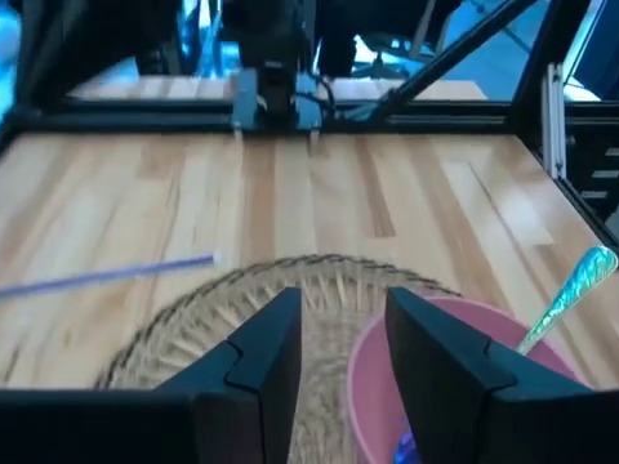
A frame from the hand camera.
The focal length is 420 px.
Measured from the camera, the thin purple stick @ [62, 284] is 403 mm away.
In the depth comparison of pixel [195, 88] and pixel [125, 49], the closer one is pixel [125, 49].
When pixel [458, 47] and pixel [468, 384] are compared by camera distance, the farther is pixel [458, 47].
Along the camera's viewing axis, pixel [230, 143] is 596 mm out.
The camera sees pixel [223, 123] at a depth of 608 mm.
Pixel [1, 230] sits 455 mm from the camera.
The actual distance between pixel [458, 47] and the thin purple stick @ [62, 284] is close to 546 mm.
